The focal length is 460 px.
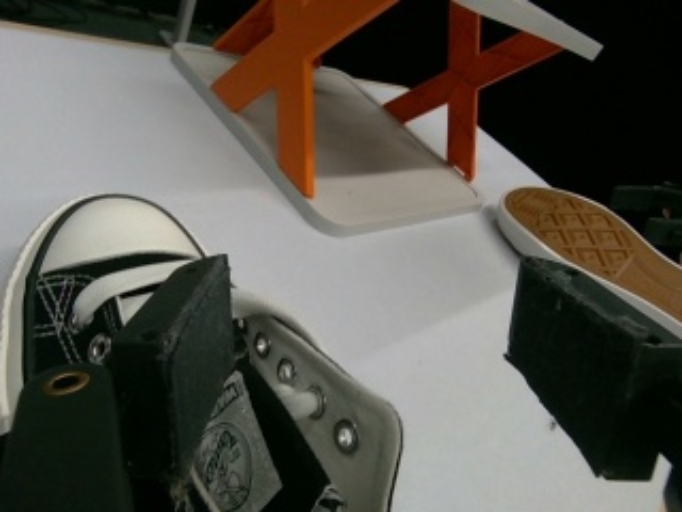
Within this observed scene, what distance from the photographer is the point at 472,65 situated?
0.472 m

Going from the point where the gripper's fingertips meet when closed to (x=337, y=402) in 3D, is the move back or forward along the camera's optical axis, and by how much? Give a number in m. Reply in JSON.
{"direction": "forward", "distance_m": 0.020}

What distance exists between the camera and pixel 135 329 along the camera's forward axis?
0.226 feet

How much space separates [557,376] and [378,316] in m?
0.205

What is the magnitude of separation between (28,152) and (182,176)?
0.285 ft

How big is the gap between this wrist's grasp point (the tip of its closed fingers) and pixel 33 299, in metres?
0.121

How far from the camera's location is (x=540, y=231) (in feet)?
1.399

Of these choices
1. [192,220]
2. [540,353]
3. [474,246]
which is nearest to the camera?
[540,353]

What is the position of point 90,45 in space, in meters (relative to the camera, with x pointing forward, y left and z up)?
(0.381, 0.210, 0.176)

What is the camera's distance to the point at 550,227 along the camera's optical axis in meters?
0.430

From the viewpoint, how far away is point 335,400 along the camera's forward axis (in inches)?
5.30

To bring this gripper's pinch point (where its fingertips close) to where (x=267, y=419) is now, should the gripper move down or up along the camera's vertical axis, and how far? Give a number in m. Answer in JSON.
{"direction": "down", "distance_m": 0.038}

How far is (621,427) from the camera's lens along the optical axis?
2.83 inches

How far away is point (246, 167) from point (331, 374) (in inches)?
9.61

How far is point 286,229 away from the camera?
31.4 cm

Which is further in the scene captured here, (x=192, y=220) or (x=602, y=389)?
(x=192, y=220)

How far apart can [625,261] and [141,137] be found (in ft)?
1.306

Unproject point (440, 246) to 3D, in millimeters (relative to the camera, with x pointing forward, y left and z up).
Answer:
(393, -83, 8)

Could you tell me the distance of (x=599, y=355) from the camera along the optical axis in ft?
0.248

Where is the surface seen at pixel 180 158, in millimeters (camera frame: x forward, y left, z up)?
(320, 112, 68)

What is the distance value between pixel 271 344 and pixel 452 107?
0.416 m

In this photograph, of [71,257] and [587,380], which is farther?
[71,257]

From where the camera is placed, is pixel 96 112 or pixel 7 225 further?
pixel 96 112

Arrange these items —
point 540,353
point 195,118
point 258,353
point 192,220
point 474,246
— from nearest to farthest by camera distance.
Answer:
1. point 540,353
2. point 258,353
3. point 192,220
4. point 195,118
5. point 474,246

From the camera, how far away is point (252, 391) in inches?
5.23

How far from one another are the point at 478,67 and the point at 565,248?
0.202 meters

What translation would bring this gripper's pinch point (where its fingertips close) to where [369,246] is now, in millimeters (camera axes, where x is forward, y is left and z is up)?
(231, -14, 15)
